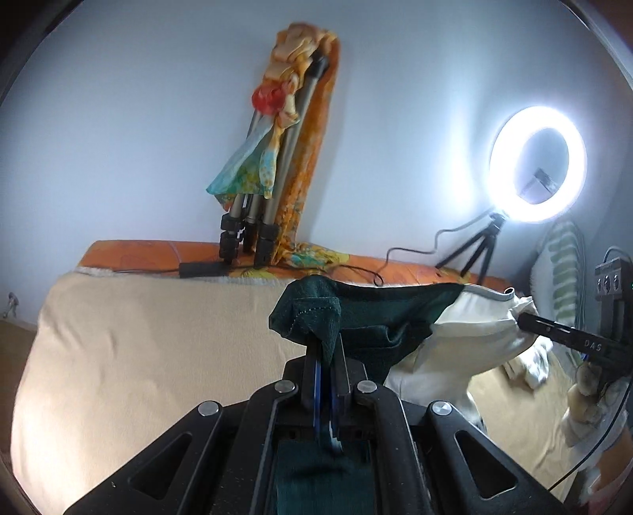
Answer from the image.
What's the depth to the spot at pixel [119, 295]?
227 mm.
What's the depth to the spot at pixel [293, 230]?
360 mm.
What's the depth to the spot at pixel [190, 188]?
304 mm.
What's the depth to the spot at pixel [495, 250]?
598 mm.
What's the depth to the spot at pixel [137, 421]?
141 mm.
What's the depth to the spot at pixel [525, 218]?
387 mm.
